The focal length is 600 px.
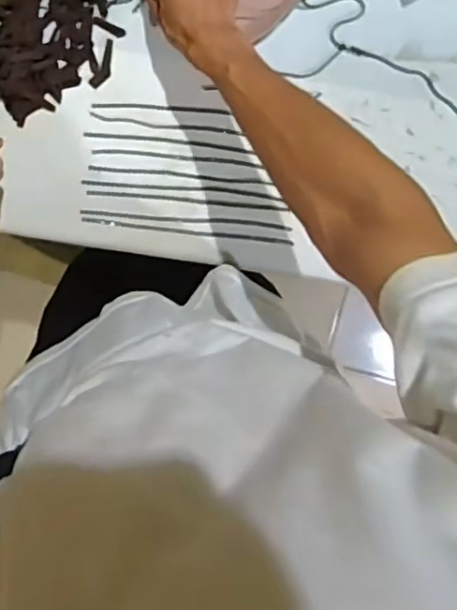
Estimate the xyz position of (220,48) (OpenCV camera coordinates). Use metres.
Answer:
(-0.004, -0.228, 0.510)

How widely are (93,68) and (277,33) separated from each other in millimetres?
209

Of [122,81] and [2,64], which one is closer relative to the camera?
[2,64]

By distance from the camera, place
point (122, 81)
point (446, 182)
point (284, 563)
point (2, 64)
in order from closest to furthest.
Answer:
point (284, 563), point (2, 64), point (122, 81), point (446, 182)

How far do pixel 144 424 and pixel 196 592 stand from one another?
12.9cm

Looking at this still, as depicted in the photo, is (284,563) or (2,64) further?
(2,64)

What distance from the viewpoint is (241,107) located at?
48.6 centimetres

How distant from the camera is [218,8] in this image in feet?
1.744

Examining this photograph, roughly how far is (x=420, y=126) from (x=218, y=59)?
0.290 metres

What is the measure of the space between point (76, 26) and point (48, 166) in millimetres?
162

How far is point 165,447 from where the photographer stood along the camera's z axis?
36.4 centimetres

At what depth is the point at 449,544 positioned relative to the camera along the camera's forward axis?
0.853ft

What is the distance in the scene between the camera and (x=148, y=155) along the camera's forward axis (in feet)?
2.181

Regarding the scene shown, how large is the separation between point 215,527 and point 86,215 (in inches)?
17.34

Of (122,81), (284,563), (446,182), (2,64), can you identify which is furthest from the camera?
(446,182)

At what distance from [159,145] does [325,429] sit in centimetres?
41.9

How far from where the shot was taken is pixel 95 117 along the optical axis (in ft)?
2.096

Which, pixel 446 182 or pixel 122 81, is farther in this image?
pixel 446 182

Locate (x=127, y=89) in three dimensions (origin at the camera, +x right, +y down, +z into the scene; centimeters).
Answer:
(-11.1, -24.2, 63.8)

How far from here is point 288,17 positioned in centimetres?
63.3

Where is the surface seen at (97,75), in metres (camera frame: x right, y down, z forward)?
(-0.143, -0.256, 0.626)

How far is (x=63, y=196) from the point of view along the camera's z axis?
654 mm

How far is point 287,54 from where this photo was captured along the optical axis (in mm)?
648
